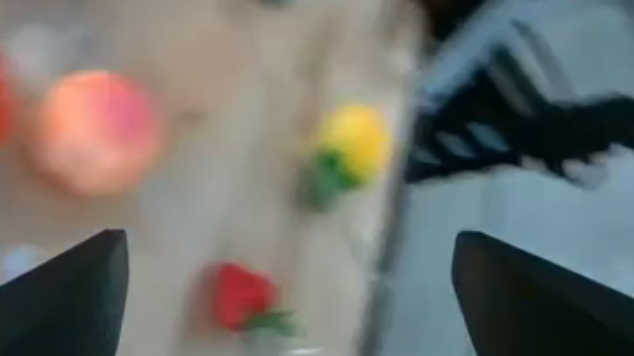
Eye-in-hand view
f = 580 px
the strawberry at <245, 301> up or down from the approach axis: Down.
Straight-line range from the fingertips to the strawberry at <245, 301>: 19.2 cm.
